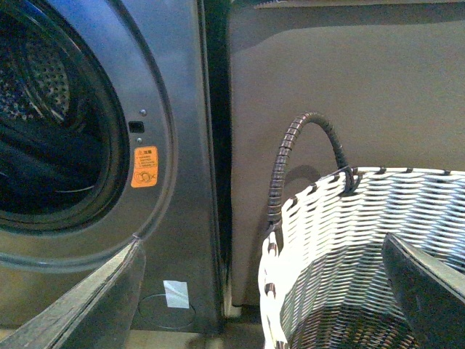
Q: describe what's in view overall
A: A front-loading laundry machine with a big round door stands on the left, next to a plain grey panel. A woven basket with a pale fabric band sits at the lower right. Two grey gripper fingers poke in from the bottom left and right edges.
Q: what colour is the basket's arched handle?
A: Dark grey or black
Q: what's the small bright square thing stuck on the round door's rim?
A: It's a sticker label with print on it.
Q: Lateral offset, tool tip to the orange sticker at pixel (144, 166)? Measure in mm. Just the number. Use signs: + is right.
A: -125
